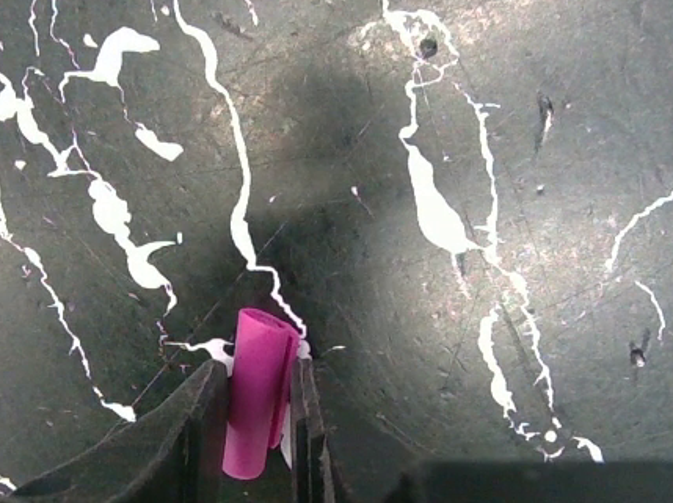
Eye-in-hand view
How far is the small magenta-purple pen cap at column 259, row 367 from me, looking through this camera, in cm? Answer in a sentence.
The small magenta-purple pen cap at column 259, row 367 is at a depth of 14.3 centimeters.
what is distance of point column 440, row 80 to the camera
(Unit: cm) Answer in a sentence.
Point column 440, row 80 is at a depth of 13.6 centimeters.
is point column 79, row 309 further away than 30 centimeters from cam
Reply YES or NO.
NO
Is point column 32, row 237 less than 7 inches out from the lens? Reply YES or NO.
YES
